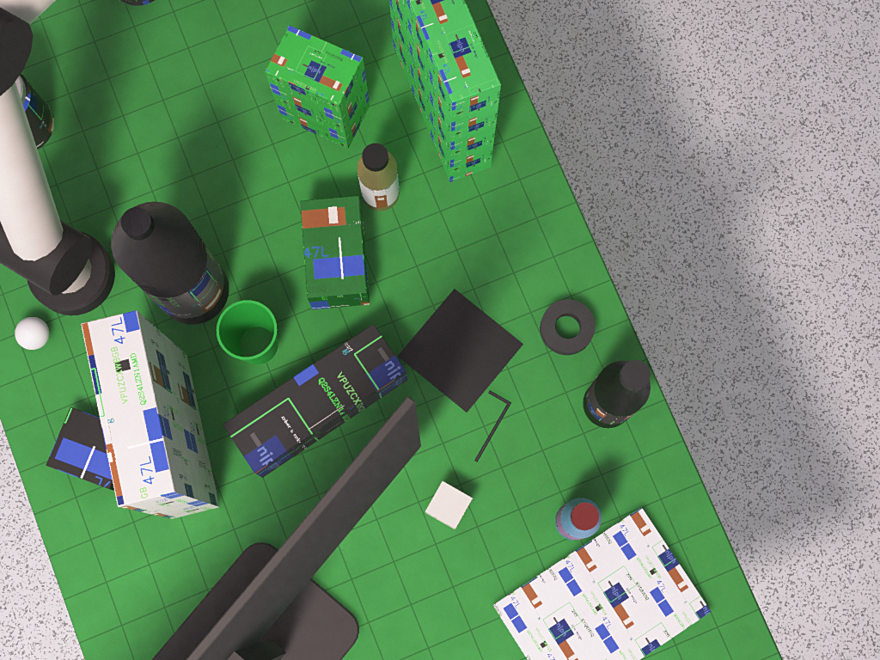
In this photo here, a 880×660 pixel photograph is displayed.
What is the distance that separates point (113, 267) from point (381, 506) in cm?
44.1

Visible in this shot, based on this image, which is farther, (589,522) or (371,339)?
(371,339)

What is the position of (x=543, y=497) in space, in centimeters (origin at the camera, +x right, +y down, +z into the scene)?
(12.4, 20.0, 155.5)

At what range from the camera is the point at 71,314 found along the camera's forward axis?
5.211ft

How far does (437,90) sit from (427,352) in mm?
332

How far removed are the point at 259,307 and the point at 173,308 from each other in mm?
100

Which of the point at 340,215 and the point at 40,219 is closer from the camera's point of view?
the point at 40,219

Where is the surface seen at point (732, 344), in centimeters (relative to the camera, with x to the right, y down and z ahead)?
(51.0, 2.5, 226.5)

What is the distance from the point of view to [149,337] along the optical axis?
135.6cm

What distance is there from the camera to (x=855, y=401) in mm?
2246

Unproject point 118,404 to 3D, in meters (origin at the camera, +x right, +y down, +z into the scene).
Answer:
(-0.323, 0.075, 1.305)

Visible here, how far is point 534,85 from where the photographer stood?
2.354 m

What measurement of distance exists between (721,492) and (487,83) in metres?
1.099

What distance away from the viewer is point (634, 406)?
1423 mm

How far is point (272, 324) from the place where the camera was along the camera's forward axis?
4.989 ft

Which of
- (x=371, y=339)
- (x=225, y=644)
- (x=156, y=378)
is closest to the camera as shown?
(x=225, y=644)

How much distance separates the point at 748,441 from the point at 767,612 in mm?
288

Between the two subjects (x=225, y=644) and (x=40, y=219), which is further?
(x=40, y=219)

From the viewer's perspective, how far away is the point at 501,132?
5.384 feet

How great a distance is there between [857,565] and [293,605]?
1.107 metres

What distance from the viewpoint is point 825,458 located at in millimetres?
2228

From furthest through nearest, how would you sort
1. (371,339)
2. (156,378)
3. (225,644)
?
1. (371,339)
2. (156,378)
3. (225,644)

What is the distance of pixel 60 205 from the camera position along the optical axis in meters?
1.623
